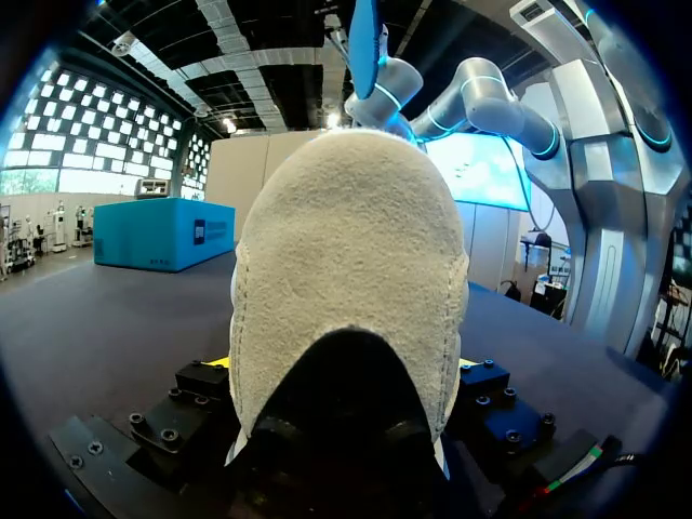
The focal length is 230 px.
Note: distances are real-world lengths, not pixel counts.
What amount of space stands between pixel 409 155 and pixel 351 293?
52 mm

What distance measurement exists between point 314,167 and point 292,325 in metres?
0.051

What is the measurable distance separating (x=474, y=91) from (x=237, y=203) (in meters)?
2.543

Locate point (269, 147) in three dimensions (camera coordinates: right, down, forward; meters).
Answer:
(-0.840, -1.323, 2.243)

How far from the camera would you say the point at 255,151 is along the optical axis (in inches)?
88.59

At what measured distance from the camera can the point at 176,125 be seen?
4.194 metres

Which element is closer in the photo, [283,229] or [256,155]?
[283,229]

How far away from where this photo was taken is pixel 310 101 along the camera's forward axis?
4843mm

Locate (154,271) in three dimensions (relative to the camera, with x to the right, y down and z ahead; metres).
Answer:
(-0.366, 0.014, 0.328)

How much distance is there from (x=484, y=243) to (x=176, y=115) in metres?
7.674

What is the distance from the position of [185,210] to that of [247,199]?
7.300 ft

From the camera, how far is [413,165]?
0.235 feet

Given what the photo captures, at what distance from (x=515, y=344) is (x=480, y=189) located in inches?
72.22

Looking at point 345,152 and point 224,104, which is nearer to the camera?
point 345,152

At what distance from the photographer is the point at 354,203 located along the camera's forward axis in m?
0.069

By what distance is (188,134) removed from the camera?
15.228ft

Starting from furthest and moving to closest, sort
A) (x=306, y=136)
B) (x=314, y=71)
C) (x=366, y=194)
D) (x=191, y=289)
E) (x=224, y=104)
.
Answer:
(x=224, y=104) → (x=314, y=71) → (x=306, y=136) → (x=191, y=289) → (x=366, y=194)

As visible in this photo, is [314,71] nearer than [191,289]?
No

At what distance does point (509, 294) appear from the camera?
2.145m

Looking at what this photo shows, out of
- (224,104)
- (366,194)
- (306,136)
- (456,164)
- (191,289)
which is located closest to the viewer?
(366,194)

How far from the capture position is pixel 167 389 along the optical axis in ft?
0.306

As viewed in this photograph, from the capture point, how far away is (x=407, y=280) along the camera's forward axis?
0.220ft

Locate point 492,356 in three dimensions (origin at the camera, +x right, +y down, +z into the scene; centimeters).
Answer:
(13.8, 8.5, 16.8)
